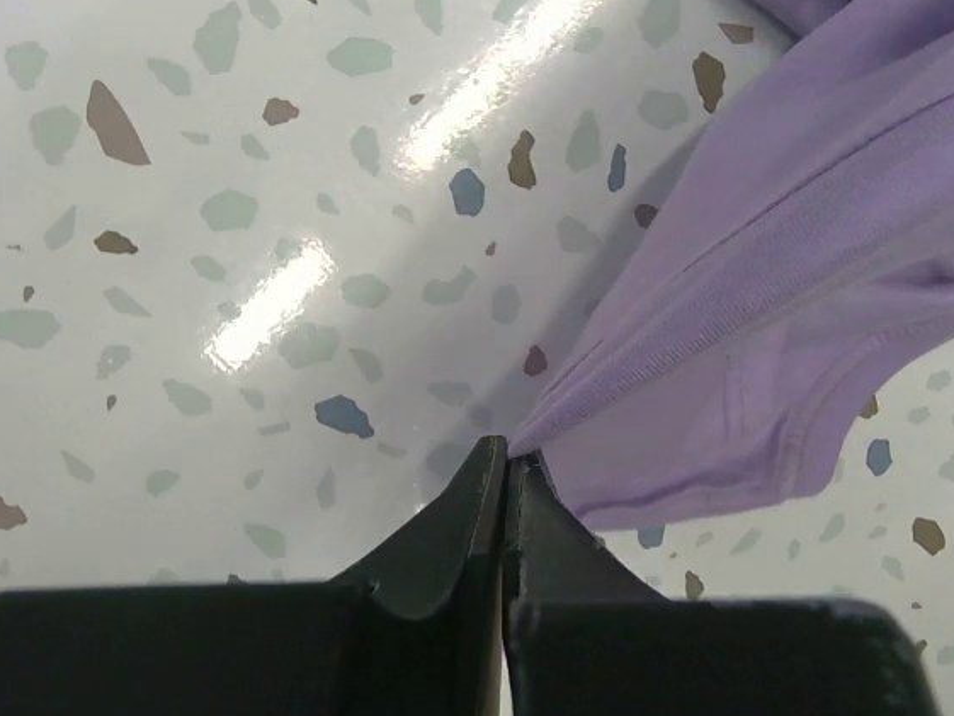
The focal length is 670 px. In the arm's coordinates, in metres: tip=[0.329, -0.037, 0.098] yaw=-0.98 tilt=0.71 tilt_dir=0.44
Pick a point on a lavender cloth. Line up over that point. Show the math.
Lavender cloth: at (878, 203)
Where the gripper would land: (487, 377)
Gap right in the picture ≈ 0.061 m
Gap up in the picture ≈ 0.054 m
Picture right, in the arm's axes = (cos(yaw), sin(yaw)) = (cos(-0.98), sin(-0.98)) = (0.557, -0.830)
Picture up, in the arm's axes = (-sin(yaw), cos(yaw)) = (0.830, 0.557)
Move = gap right · picture right + gap up · picture up = 0.061 · (0.557, -0.830) + 0.054 · (0.830, 0.557) = (0.079, -0.021) m
Goal = tip + move = (0.329, -0.037) + (0.079, -0.021) = (0.408, -0.058) m
Length of the move = √(0.079² + (-0.021)²) = 0.082 m
Lined up to begin with (within 0.02 m)? 0.082 ≥ 0.02, so no
